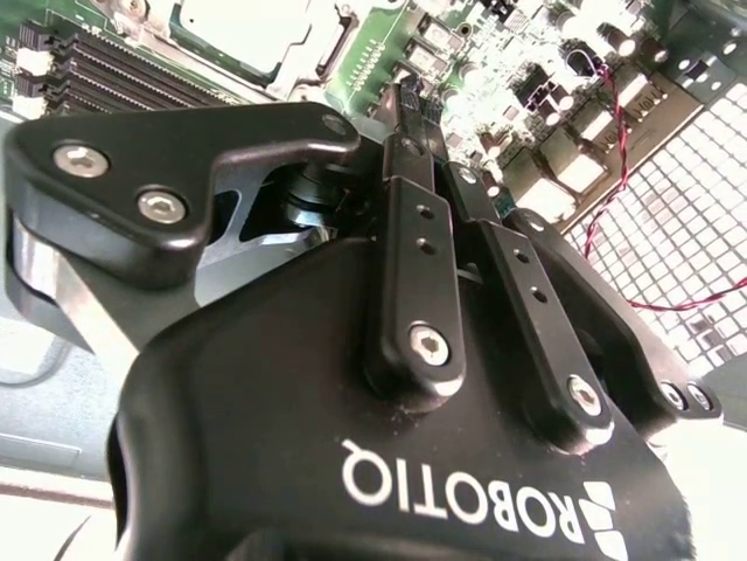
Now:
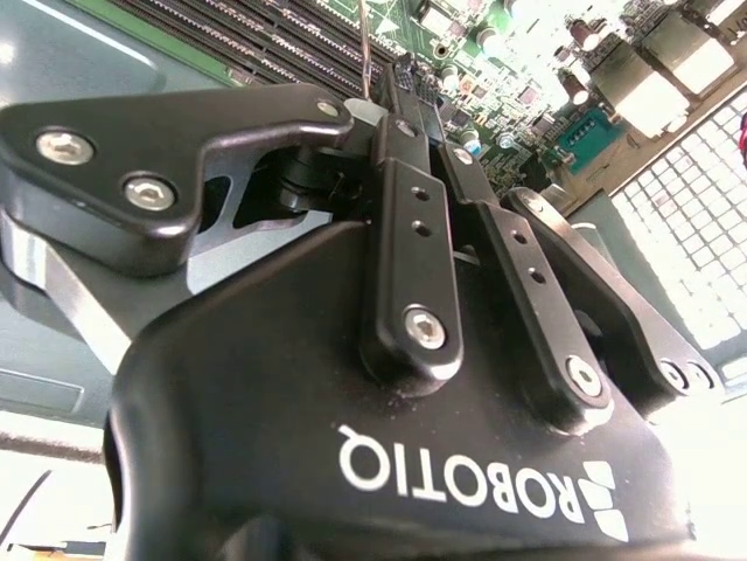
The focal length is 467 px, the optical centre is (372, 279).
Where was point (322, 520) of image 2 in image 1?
on the gripper
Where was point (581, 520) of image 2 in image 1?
on the gripper
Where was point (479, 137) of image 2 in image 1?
hidden
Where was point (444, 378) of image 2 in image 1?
moved
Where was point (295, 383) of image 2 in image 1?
on the gripper
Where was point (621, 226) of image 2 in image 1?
hidden
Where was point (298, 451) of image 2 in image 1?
on the gripper
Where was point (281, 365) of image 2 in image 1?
on the gripper
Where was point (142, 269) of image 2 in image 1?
on the gripper
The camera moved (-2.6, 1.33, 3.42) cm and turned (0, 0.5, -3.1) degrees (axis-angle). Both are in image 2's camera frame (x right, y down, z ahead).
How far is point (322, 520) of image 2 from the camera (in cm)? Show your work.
Same point in image 1: it moves with the camera, so can't triangulate
Depth by eye ≈ 4.6 cm
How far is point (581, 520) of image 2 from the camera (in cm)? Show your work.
Same point in image 1: it moves with the camera, so can't triangulate
Depth by eye ≈ 5.9 cm
